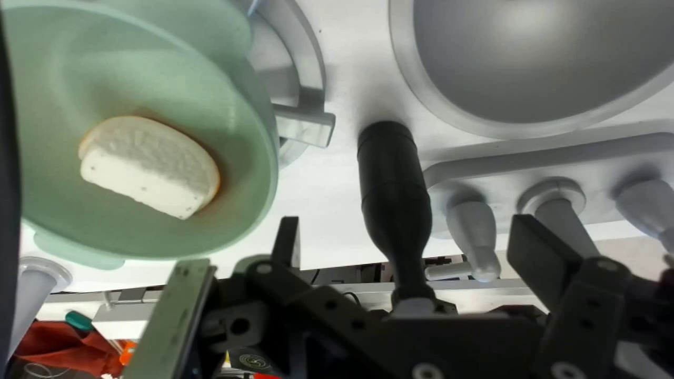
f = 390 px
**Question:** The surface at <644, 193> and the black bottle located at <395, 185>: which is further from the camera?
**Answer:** the surface at <644, 193>

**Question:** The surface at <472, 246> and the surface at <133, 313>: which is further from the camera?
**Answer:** the surface at <133, 313>

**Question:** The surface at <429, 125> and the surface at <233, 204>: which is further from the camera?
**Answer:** the surface at <429, 125>

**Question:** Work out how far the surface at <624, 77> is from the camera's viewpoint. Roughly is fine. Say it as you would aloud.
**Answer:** twenty centimetres

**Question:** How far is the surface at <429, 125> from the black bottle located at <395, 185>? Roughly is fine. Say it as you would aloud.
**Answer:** six centimetres

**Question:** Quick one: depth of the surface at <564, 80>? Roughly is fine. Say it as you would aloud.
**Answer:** twenty centimetres

